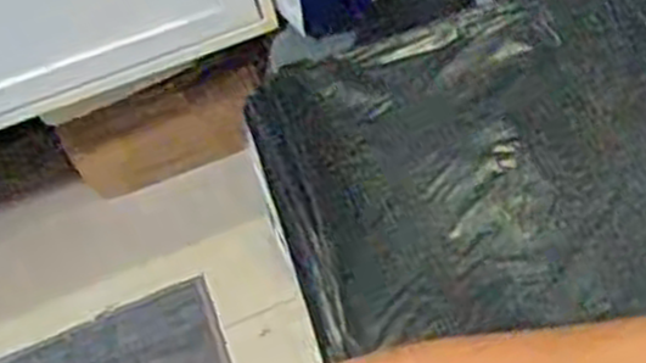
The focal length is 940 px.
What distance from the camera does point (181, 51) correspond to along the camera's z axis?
144.5 cm

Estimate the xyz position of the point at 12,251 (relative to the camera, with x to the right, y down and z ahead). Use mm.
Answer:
(-511, 111, 1720)

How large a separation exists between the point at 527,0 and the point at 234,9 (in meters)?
0.815

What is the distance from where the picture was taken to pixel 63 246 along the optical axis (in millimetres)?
1721

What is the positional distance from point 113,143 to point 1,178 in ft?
0.620

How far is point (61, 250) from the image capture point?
172.5 centimetres

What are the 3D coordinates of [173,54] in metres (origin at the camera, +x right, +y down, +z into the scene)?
(-0.218, -0.192, 1.444)

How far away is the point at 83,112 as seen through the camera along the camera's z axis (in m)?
1.633

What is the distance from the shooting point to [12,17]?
1.326m

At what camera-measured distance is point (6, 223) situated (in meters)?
1.714

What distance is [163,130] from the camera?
1657mm

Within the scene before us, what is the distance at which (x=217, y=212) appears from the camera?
1.718 m

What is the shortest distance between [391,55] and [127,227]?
1173 millimetres

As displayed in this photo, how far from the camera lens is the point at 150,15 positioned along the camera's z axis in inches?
54.11

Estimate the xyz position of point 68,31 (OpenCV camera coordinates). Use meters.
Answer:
(-0.345, -0.211, 1.363)
